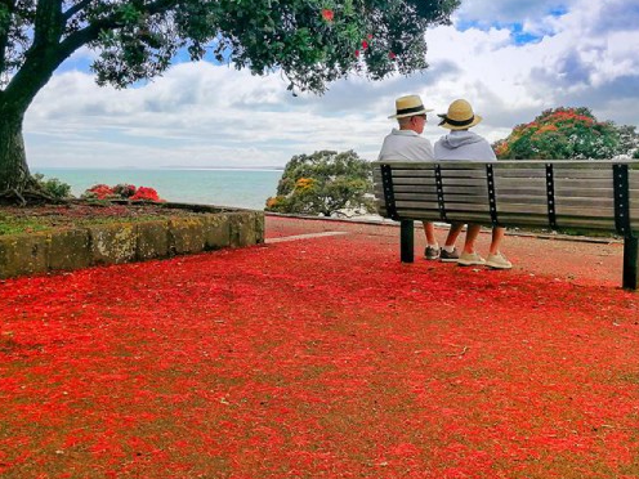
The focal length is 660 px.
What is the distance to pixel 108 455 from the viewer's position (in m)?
2.47

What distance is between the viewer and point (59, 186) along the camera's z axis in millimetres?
14111

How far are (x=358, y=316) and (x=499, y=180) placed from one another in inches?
84.6

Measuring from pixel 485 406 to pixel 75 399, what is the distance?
187cm

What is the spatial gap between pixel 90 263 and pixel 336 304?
9.41 ft

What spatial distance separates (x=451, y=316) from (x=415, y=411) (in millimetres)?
1808

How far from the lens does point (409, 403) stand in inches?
120

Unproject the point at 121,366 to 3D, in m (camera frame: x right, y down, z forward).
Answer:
(-1.04, 0.67, 3.48)

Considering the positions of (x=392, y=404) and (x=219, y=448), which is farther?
(x=392, y=404)

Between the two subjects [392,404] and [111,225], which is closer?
[392,404]

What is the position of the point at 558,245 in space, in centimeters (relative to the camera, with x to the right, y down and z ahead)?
(319, 8, 897)

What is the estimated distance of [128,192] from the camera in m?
14.4

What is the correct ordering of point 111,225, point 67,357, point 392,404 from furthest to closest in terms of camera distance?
1. point 111,225
2. point 67,357
3. point 392,404

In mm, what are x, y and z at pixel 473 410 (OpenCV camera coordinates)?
(685, 760, 2984)

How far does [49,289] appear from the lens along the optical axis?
5.41 meters

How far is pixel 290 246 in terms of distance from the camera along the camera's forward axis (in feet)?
26.8

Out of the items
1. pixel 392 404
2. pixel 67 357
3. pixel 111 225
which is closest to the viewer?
pixel 392 404

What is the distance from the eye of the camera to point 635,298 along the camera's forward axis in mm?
5427

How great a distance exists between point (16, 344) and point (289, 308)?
1851 millimetres

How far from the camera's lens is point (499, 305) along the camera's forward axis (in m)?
5.04

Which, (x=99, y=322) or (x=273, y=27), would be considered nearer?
(x=99, y=322)

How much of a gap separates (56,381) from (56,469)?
3.13ft

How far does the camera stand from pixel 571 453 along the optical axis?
2587mm
